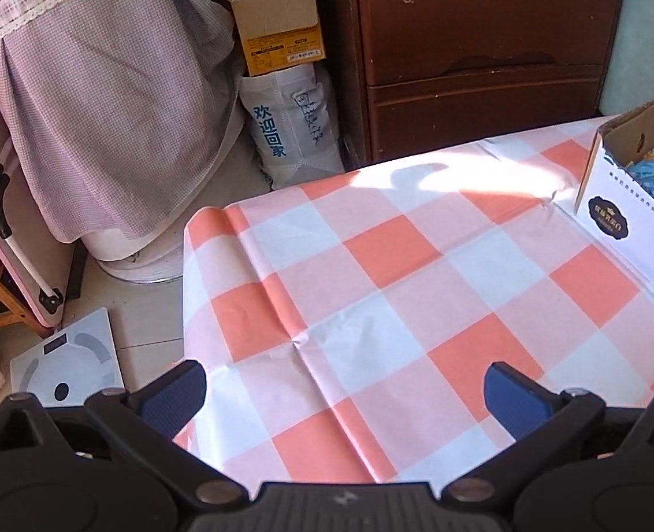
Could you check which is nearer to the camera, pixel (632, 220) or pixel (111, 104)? It looks like pixel (632, 220) is nearer.
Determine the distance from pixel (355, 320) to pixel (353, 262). ~4.9 cm
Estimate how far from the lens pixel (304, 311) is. Around 29.3 cm.
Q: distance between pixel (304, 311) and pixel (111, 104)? approx 41.9 cm
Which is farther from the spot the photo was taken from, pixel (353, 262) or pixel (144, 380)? Probably pixel (144, 380).
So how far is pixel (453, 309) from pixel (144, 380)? Approximately 53.3 cm.
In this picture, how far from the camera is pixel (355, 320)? Pixel (355, 320) sits about 28.4 cm away.
